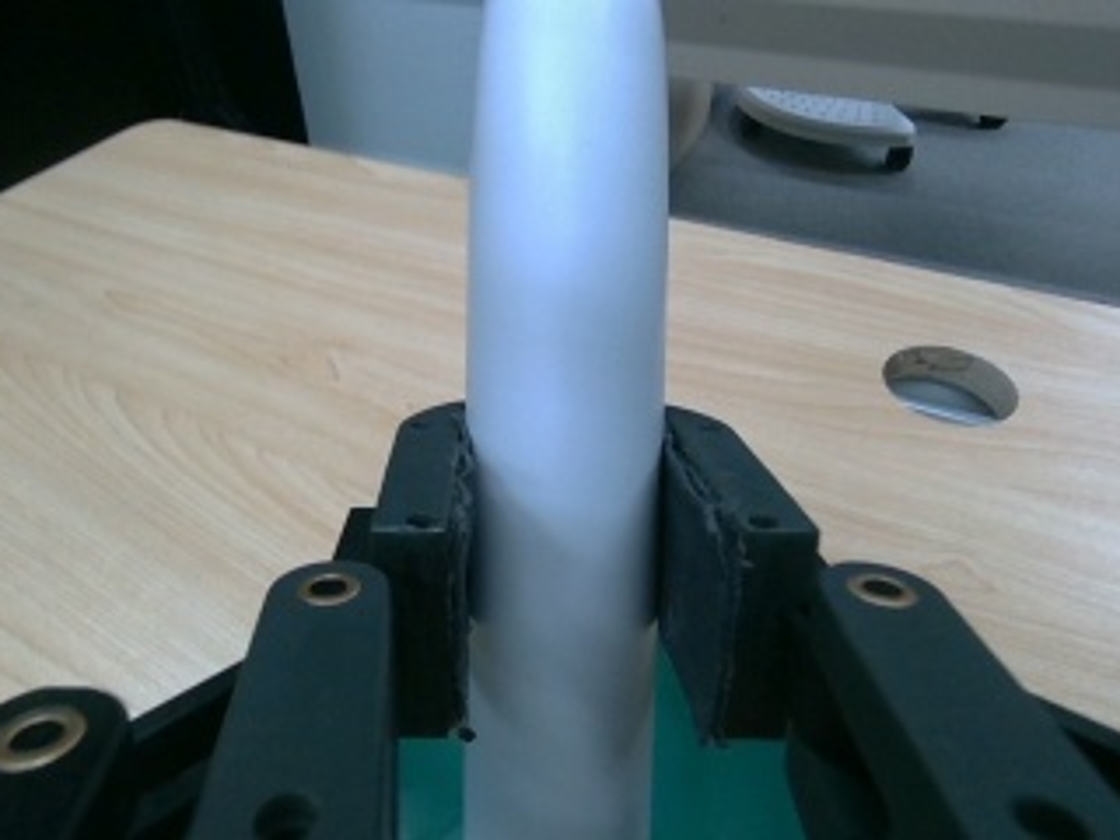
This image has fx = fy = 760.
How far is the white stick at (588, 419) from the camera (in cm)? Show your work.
Physical span ≈ 2.3 cm
Edges: (469, 419), (658, 420)
Span in pixels = sqrt((658 - 469)^2 + (420 - 419)^2) = 189 px
Depth = focal length * physical span / span in pixels = 760 * 2.3 / 189 = 9.2 cm
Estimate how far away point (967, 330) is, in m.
0.335
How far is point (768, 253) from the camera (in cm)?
38.8
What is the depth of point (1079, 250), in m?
1.427
